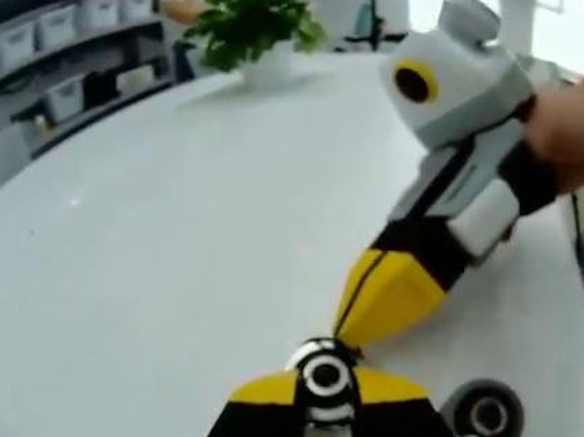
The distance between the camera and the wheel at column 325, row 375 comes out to 12 centimeters.
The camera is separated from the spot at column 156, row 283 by 20 centimeters.
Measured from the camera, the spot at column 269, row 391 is 9 centimeters away.
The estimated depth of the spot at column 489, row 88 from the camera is 11 centimeters.
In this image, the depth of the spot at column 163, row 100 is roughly 85 centimeters.
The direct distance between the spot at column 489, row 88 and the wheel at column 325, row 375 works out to 15 centimeters.
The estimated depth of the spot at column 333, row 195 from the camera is 27 centimeters.
